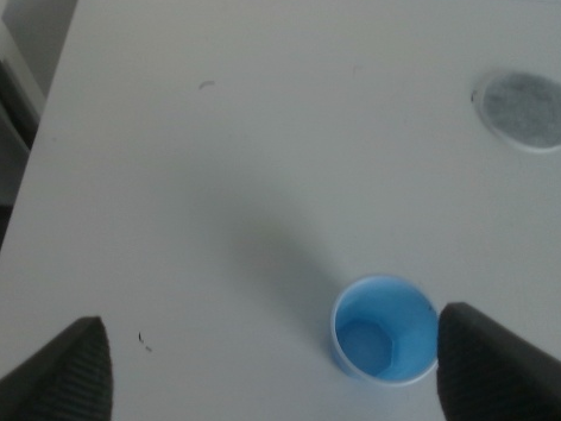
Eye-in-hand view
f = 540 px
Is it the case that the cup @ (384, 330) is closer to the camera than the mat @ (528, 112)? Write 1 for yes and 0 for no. 1
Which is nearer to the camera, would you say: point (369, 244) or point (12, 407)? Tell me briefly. Point (12, 407), by the look of it.
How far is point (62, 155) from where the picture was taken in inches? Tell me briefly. Roughly 18.5 inches.
